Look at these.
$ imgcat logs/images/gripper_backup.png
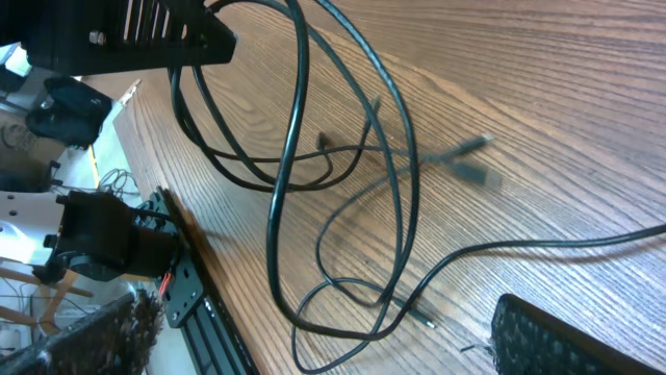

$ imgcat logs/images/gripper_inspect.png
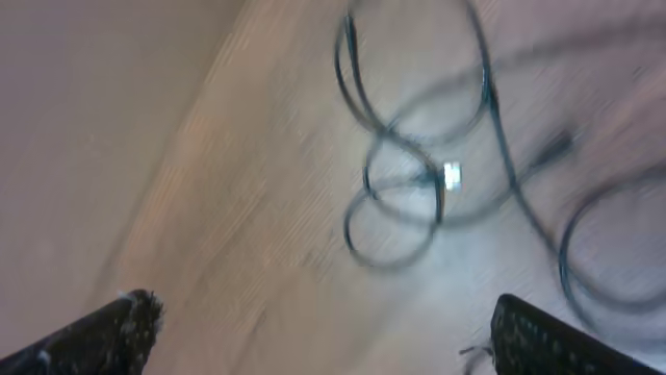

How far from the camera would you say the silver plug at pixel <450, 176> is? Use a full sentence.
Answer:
The camera's distance to the silver plug at pixel <450, 176> comes out to 12.4 inches.
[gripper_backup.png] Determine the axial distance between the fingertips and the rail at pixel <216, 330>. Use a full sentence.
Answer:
Depth-wise, along the approach, the rail at pixel <216, 330> lies in front of the fingers by 8.3 inches.
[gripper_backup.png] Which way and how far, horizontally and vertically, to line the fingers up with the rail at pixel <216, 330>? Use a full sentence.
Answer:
In its own frame, the gripper should go toward the rail at pixel <216, 330> by 5.2 inches left and 9.6 inches down.
